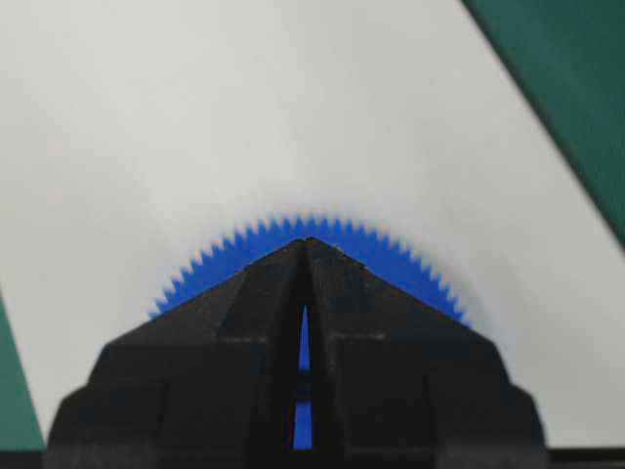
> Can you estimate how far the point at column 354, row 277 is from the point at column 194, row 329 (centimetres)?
3.2 cm
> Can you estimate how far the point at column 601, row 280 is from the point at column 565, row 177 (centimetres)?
4.3 cm
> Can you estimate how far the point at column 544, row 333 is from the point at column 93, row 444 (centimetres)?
20.4 cm
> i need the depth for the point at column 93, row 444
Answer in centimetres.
6.3 cm
